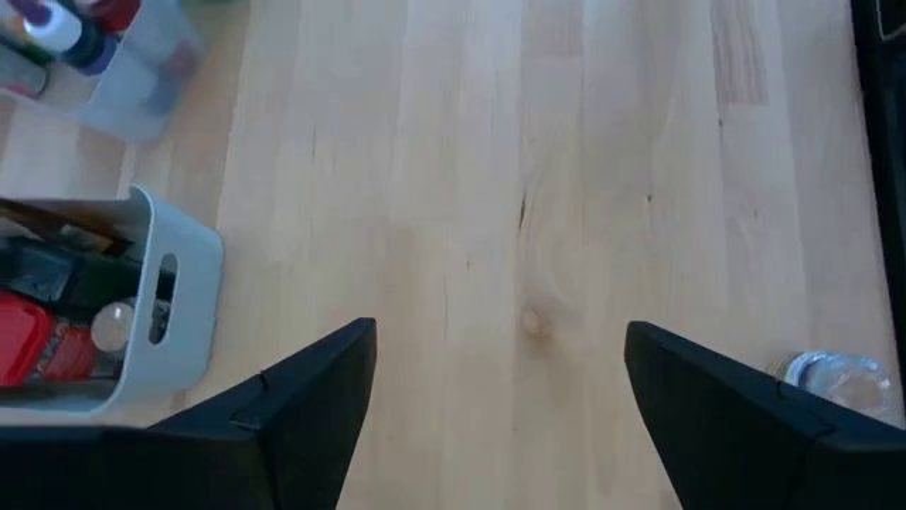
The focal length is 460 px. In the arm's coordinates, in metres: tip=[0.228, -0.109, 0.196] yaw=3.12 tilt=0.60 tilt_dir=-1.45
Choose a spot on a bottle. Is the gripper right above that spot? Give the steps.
Bottle: at (67, 36)
Going straight down, the gripper lands at: (502, 362)
Gap right in the picture: about -0.281 m
Gap up in the picture: about 0.209 m
Picture right, in the arm's axes = (cos(yaw), sin(yaw)) = (cos(3.12), sin(3.12)) = (-1.000, 0.022)
Picture up, in the arm's axes = (-sin(yaw), cos(yaw)) = (-0.022, -1.000)
Move = gap right * picture right + gap up * picture up = -0.281 * (-1.000, 0.022) + 0.209 * (-0.022, -1.000) = (0.276, -0.215) m
Goal = tip + move = (0.228, -0.109) + (0.276, -0.215) = (0.504, -0.324) m
Distance to move = sqrt(0.276^2 + (-0.215)^2) = 0.350 m
Lined up (within 0.02 m)? 0.350 >= 0.02, so no
